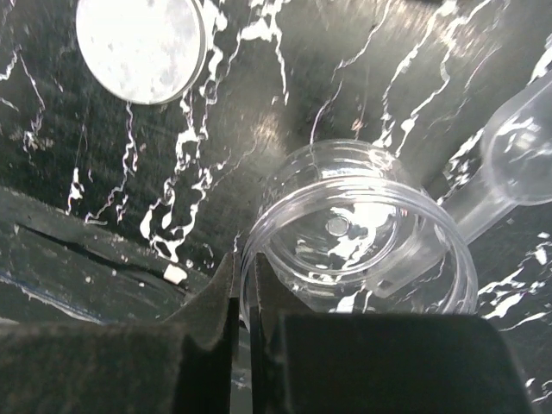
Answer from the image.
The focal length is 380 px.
Question: quick q: the surface at (144,137) under 50 cm from the cam? Yes or no?
Answer: Yes.

Question: quick q: the surface at (191,358) under 6 cm from the cam? Yes or no?
Answer: Yes.

Question: quick q: the surface at (201,101) under 11 cm from the cam? Yes or no?
Answer: No.

